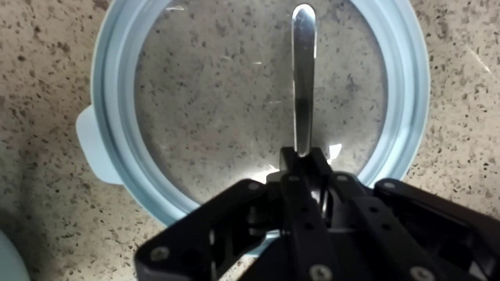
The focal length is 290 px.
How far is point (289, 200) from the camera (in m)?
0.106
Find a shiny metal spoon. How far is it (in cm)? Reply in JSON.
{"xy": [304, 72], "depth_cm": 16.3}
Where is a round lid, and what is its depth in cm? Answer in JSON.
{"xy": [214, 94], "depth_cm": 17.7}
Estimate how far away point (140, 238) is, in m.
0.185
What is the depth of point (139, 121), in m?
0.176
